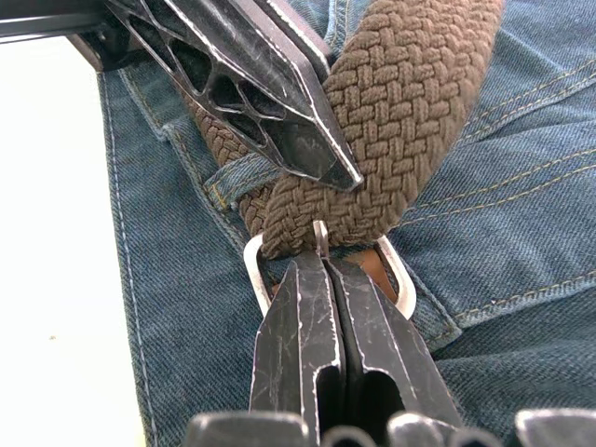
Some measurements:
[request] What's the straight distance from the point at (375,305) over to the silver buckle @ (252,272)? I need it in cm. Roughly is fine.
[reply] 5 centimetres
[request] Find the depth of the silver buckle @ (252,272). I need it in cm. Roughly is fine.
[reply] 11 centimetres
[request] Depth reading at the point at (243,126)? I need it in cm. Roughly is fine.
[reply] 9 centimetres
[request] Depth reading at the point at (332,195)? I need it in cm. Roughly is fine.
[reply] 9 centimetres
